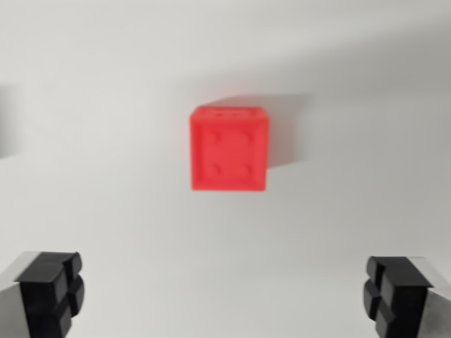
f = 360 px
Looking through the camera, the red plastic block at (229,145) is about 0.248 meters away.
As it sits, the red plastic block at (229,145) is 0.053 meters tall.
